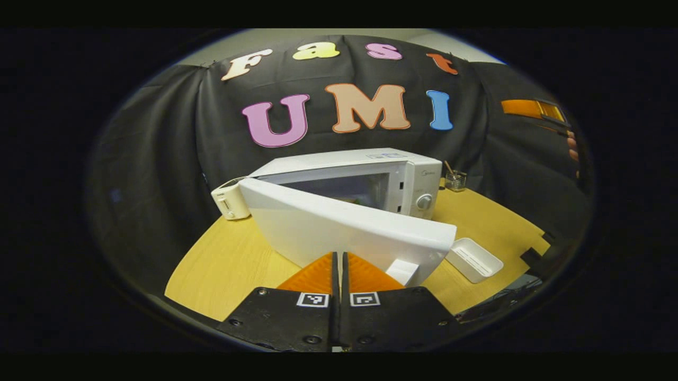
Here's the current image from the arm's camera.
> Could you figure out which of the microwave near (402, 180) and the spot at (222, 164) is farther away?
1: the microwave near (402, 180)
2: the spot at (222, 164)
2
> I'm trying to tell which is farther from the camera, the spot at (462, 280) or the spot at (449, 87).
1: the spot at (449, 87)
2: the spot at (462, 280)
1
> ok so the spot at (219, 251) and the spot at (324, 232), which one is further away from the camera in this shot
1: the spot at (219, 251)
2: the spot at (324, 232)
1
